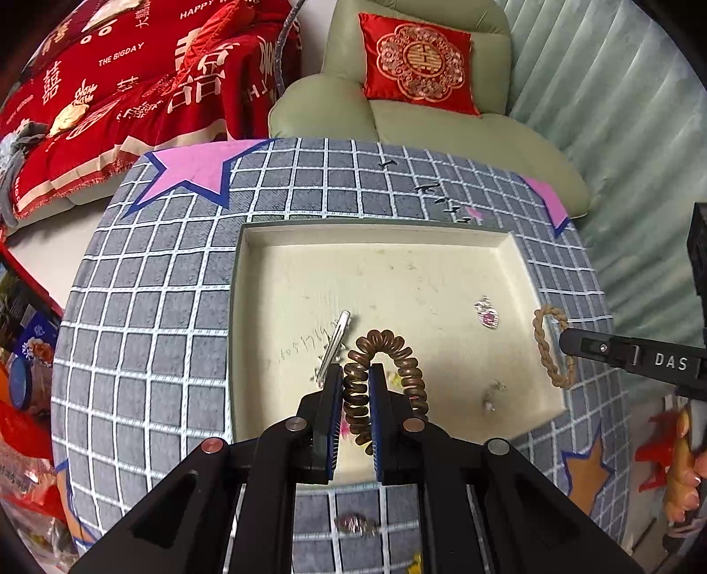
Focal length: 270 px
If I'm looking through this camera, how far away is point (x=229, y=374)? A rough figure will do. Roughly 16 cm from the viewpoint.
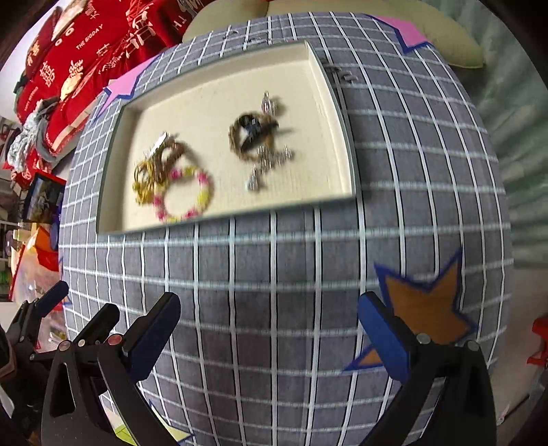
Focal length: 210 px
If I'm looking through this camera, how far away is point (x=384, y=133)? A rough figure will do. Roughly 17 cm from the viewpoint.
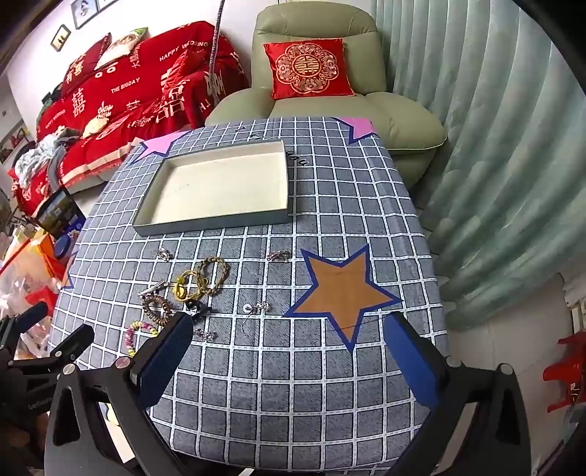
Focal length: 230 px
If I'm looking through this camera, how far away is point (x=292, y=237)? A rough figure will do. Roughly 35 cm from the viewpoint.
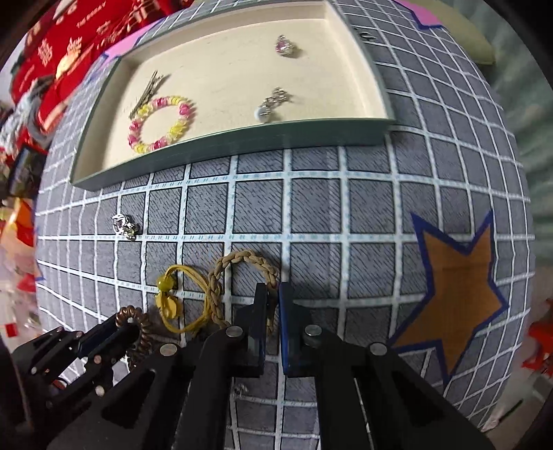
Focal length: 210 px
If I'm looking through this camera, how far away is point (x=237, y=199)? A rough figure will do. Roughly 15 cm from the viewpoint.
